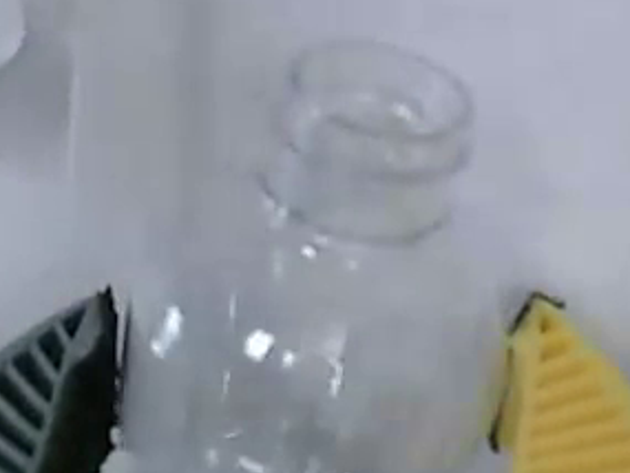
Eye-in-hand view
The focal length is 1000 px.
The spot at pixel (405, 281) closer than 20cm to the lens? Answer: yes
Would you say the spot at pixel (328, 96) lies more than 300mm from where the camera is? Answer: no
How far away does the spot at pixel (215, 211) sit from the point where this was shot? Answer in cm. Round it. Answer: 13cm
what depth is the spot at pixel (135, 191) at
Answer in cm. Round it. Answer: 14cm
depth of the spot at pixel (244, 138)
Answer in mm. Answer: 127mm
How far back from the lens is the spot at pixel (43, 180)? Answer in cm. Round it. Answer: 14cm
